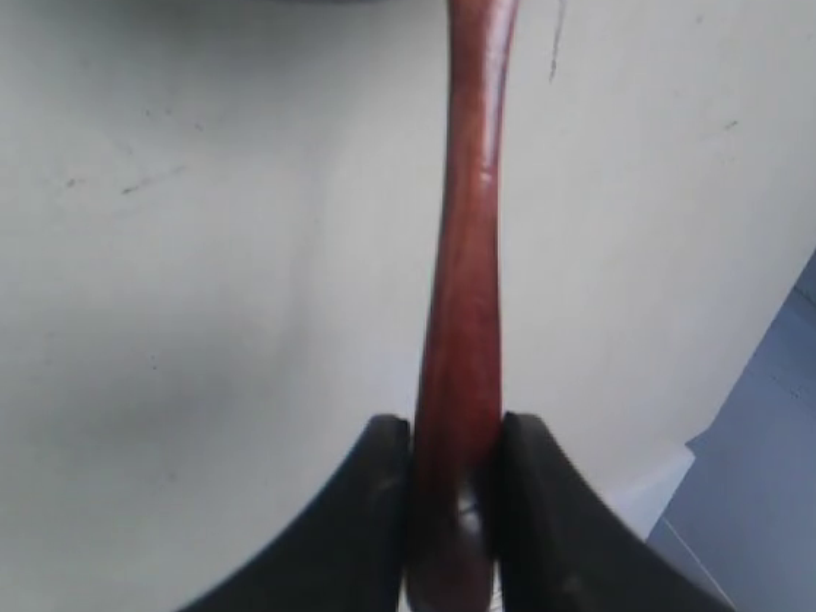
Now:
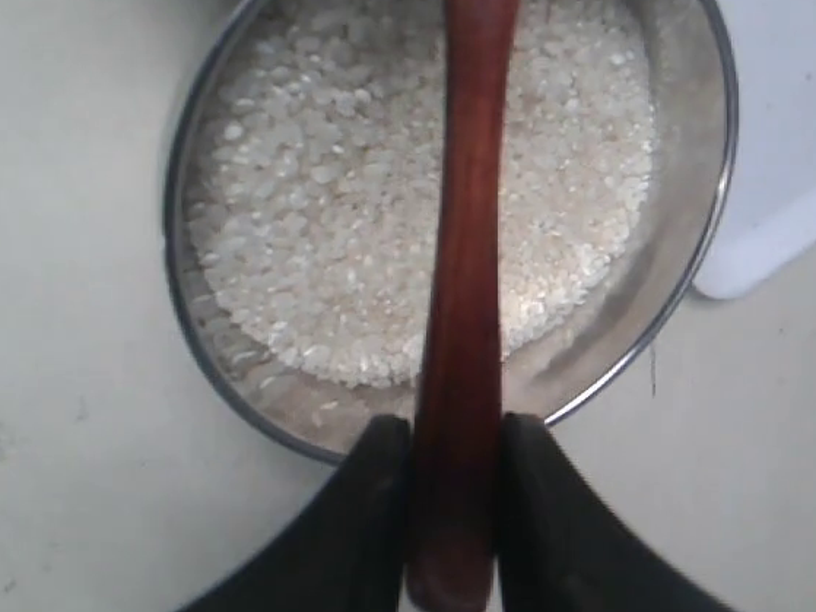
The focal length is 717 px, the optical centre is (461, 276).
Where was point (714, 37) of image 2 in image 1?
out of view
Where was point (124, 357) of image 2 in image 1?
out of view
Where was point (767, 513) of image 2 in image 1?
[631, 249]
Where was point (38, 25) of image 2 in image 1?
out of view
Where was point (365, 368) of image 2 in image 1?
out of view
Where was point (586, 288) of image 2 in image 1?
out of view
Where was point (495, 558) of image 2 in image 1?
on the gripper
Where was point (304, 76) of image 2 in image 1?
out of view
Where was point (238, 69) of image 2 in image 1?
out of view
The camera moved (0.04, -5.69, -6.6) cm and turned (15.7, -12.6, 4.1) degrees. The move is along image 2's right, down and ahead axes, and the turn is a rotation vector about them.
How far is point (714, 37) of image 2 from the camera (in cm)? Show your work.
Match in image 1: out of view, so can't triangulate
Depth: about 16.7 cm
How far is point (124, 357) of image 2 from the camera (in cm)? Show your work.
Match in image 1: out of view, so can't triangulate
Depth: about 20.6 cm
